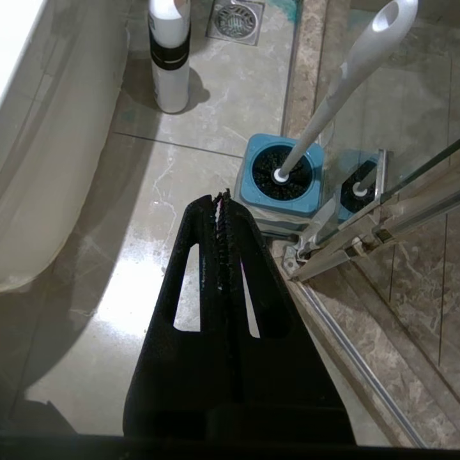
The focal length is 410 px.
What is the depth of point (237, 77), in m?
0.774
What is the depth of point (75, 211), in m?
0.712
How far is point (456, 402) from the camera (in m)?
0.610
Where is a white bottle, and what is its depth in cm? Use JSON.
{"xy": [174, 72], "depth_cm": 64.0}
